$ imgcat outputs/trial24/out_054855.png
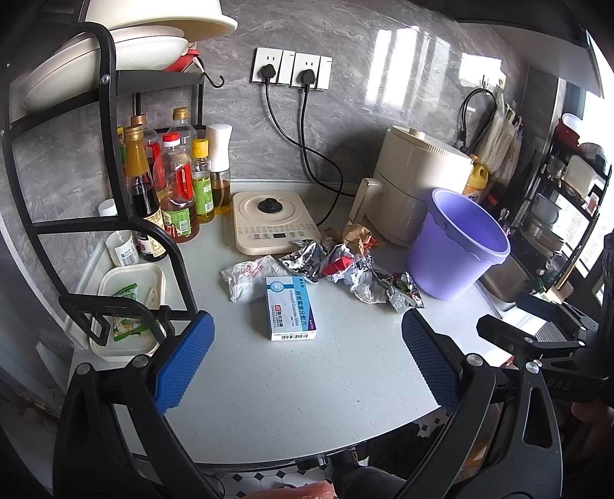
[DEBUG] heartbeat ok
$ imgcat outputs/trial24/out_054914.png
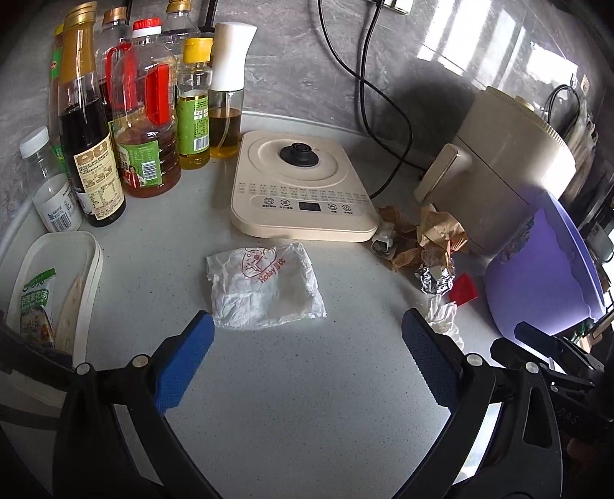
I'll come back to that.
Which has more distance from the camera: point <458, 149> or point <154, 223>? point <458, 149>
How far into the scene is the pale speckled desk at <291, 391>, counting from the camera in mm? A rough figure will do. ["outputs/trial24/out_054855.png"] 272 millimeters
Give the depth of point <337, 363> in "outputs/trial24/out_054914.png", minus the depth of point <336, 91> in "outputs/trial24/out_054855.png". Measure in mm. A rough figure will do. -301 millimeters
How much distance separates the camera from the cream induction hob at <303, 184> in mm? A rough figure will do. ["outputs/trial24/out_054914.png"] 289 millimeters
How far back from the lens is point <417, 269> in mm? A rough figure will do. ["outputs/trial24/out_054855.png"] 439 millimeters
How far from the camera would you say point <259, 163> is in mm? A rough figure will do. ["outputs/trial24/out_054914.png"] 299 millimeters
